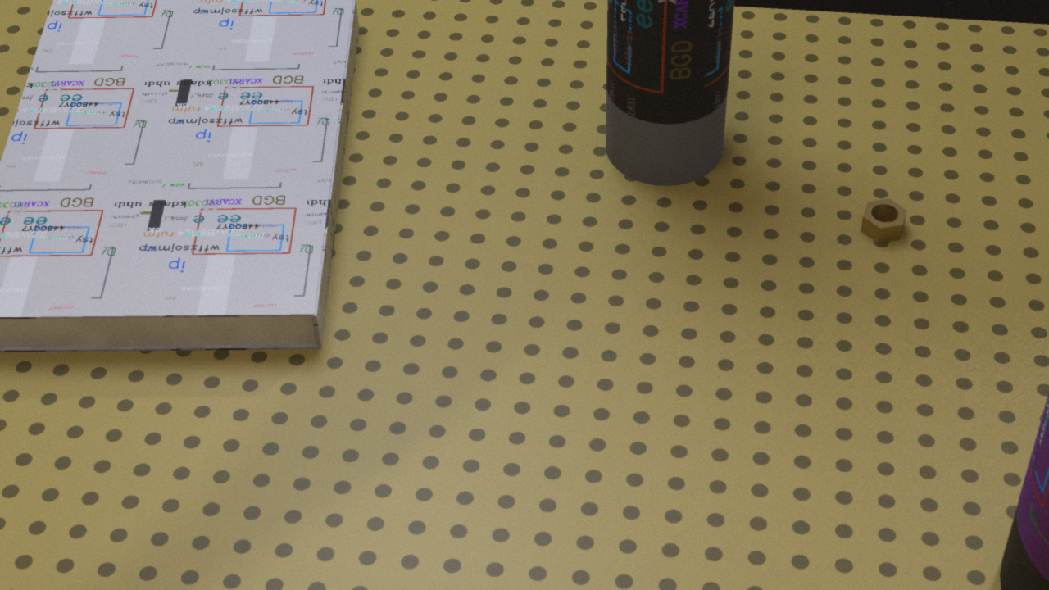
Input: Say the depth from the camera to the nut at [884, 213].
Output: 34.3 inches
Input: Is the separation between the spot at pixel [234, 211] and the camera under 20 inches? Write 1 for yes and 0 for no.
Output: 0
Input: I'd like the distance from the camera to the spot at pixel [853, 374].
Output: 31.6 inches
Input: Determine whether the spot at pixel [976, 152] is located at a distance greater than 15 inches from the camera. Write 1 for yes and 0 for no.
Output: 1
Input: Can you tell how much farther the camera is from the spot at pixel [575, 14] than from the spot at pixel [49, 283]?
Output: 6.9 inches
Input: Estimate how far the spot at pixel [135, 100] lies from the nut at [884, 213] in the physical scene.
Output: 15.0 inches
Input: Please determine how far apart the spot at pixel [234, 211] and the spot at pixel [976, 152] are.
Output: 14.7 inches
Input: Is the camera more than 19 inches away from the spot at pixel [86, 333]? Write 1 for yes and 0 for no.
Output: 1
